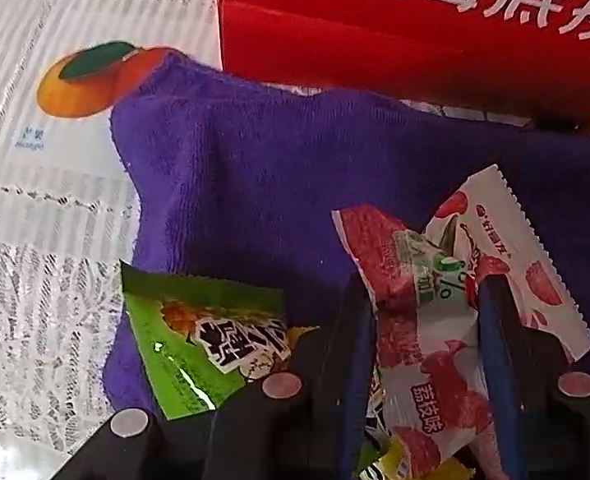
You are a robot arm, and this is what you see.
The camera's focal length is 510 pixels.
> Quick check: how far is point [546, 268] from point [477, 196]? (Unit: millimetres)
around 32 millimetres
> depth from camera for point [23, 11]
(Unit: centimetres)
around 23.1 centimetres
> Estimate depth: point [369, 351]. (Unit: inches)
around 4.1 inches
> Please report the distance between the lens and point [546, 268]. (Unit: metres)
around 0.143 metres
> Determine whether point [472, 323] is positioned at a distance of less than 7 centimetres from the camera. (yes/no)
no
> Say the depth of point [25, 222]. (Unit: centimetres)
around 19.9 centimetres
